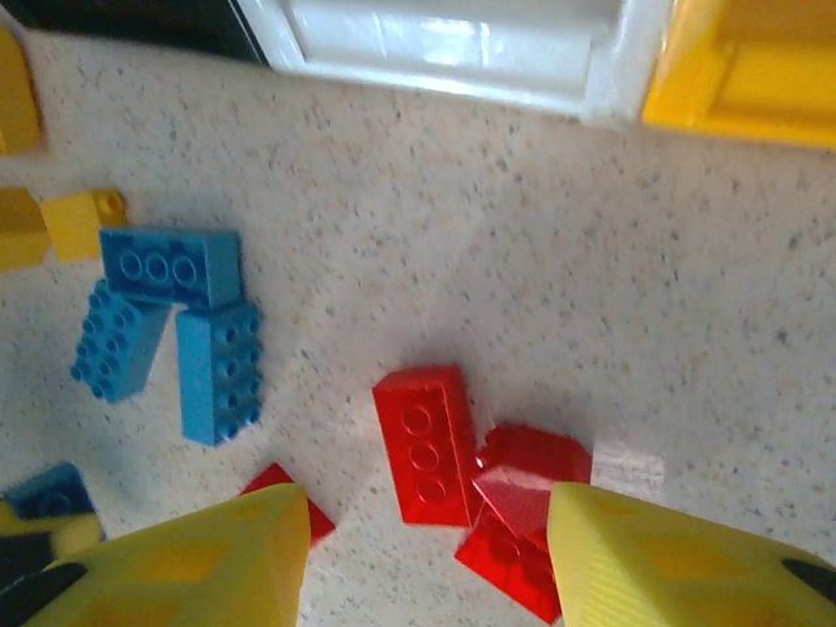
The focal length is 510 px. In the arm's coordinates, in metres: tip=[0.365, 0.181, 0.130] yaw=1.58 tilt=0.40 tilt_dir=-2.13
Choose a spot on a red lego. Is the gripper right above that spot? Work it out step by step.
Red lego: pixel (422, 401)
Where the gripper would land: (528, 336)
Offset right in the image ≈ -0.037 m
Offset up in the image ≈ -0.025 m
Image right, in the arm's axes = (cos(yaw), sin(yaw)) = (cos(1.58), sin(1.58)) = (-0.009, 1.000)
Image up, in the arm's axes = (-sin(yaw), cos(yaw)) = (-1.000, -0.009)
Move = offset right × image right + offset up × image up = -0.037 × (-0.009, 1.000) + (-0.025) × (-1.000, -0.009) = (0.025, -0.037) m
New position = tip + move = (0.365, 0.181) + (0.025, -0.037) = (0.390, 0.144) m
Distance to move = √(0.025² + (-0.037)²) = 0.045 m
Lined up (within 0.02 m)? 0.045 ≥ 0.02, so no
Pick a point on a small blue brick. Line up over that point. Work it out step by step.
Small blue brick: pixel (218, 349)
Where the gripper would land: (528, 336)
Offset right in the image ≈ -0.130 m
Offset up in the image ≈ -0.011 m
Image right, in the arm's axes = (cos(yaw), sin(yaw)) = (cos(1.58), sin(1.58)) = (-0.009, 1.000)
Image up, in the arm's axes = (-sin(yaw), cos(yaw)) = (-1.000, -0.009)
Move = offset right × image right + offset up × image up = -0.130 × (-0.009, 1.000) + (-0.011) × (-1.000, -0.009) = (0.012, -0.130) m
New position = tip + move = (0.365, 0.181) + (0.012, -0.130) = (0.377, 0.051) m
Distance to move = √(0.012² + (-0.130)²) = 0.131 m
Lined up to begin with (within 0.02 m)? 0.131 ≥ 0.02, so no
